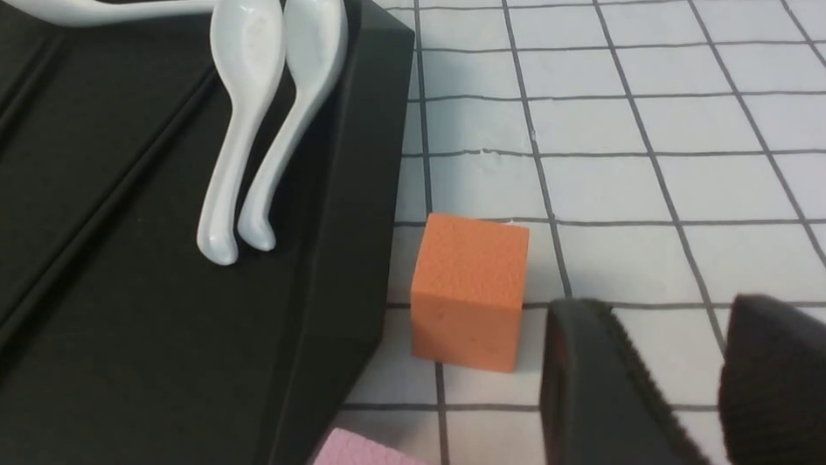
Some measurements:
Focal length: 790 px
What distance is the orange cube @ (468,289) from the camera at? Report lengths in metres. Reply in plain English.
From the viewpoint of this photo, the orange cube @ (468,289) is 0.269 m away.
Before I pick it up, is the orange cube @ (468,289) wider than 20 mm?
yes
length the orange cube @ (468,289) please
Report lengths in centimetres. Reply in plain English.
Physically, the orange cube @ (468,289) is about 5.3 cm in length.
